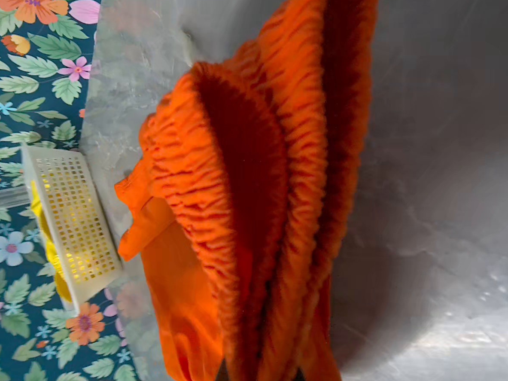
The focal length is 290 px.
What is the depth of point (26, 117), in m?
0.58
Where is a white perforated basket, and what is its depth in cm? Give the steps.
Position in the image: (75, 213)
Endpoints: (50, 148), (95, 294)
Size in the image = √((95 - 50)² + (294 - 148)²) = 153 px
Actual size ≈ 29.9 cm
Depth = focal length × actual size / size in the image = 290 × 29.9 / 153 = 56.7 cm
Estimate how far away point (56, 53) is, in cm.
48.6
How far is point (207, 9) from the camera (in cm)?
24.1
